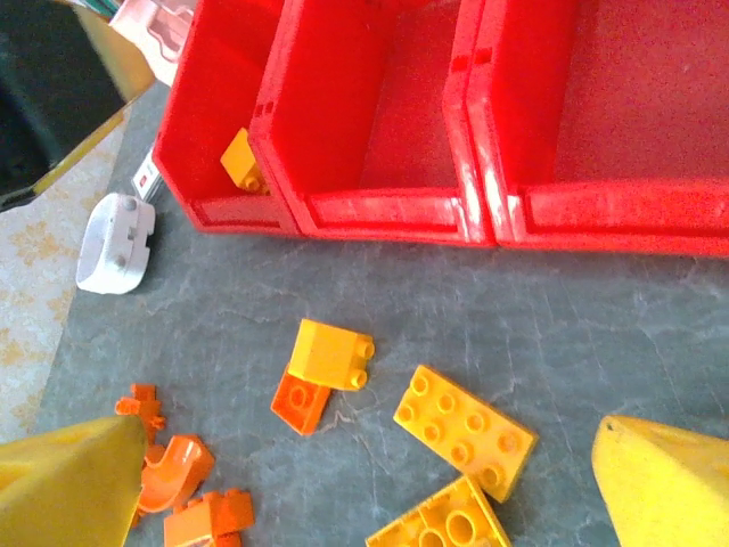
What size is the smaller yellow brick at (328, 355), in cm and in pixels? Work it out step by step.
Actual span ≈ 4.1 cm
Opposite edges: (294, 346), (364, 365)
Apparent span = √((364 − 294)² + (365 − 346)²) = 73 px
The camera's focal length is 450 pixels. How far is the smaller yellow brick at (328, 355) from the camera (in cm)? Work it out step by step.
Depth = focal length × actual span / apparent span = 450 × 4.1 / 73 = 25.3 cm
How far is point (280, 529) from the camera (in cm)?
26.4
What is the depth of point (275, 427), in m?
0.286
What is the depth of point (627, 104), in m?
0.202
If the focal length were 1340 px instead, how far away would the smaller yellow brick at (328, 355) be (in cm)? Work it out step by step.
Depth = focal length × actual span / apparent span = 1340 × 4.1 / 73 = 75.3 cm
